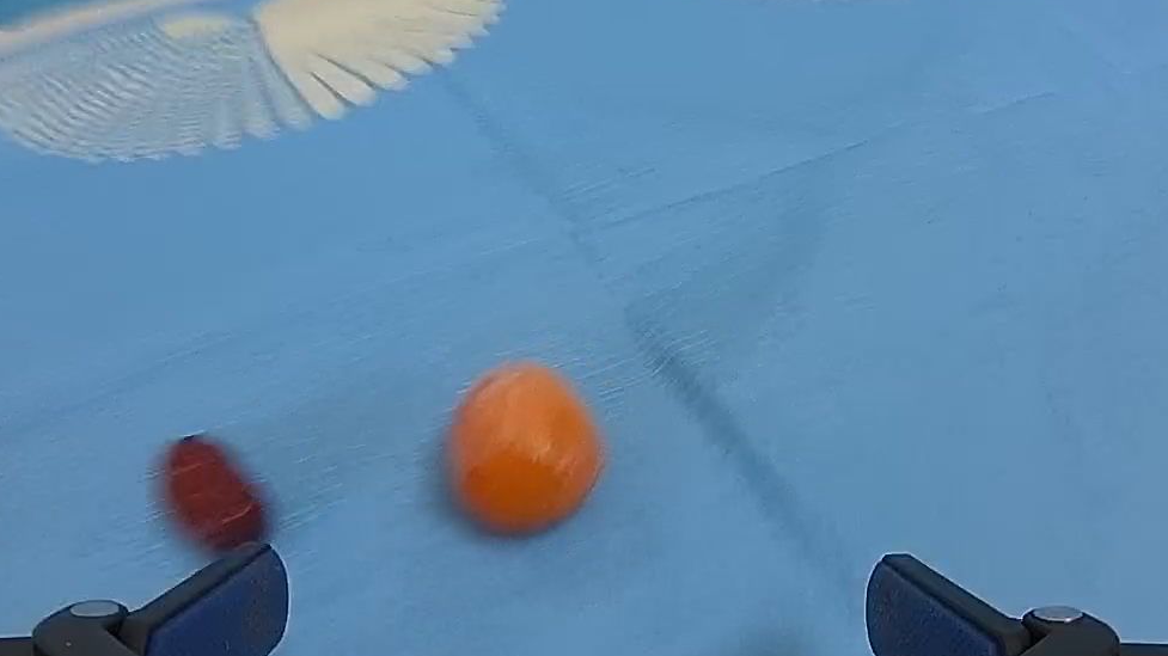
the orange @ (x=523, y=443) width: 35 mm.
